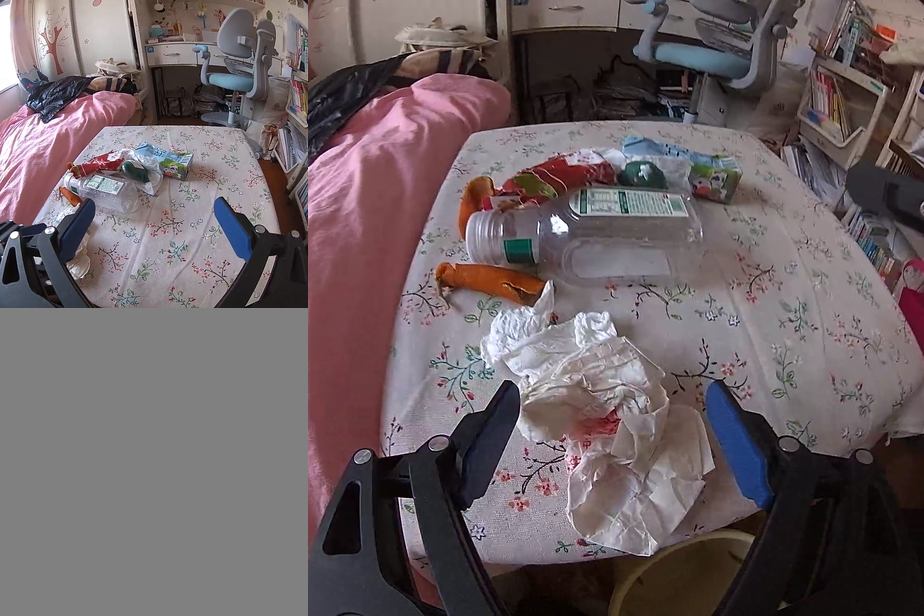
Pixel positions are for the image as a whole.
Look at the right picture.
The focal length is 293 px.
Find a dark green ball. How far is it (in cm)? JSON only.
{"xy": [640, 176], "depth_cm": 21.5}
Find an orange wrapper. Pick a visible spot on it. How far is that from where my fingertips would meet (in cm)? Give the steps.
Where the fingertips would meet: at (610, 384), depth ≈ 13.1 cm
Orange wrapper: at (488, 281), depth ≈ 18.2 cm
Ahead = object depth − fingertip depth = 18.2 − 13.1 = 5.1 cm
Right of the fingertips ≈ -8.1 cm
Down from the fingertips ≈ -5.3 cm
Total distance = √(ahead² + right² + down²) = √(5.1² + (-8.1)² + (-5.3)²) = 10.9 cm
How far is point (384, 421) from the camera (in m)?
0.14
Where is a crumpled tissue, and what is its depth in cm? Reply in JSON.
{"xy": [607, 417], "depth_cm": 13.7}
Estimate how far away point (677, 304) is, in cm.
20.6
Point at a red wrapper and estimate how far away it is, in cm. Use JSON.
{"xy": [561, 176], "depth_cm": 17.4}
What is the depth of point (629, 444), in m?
0.12
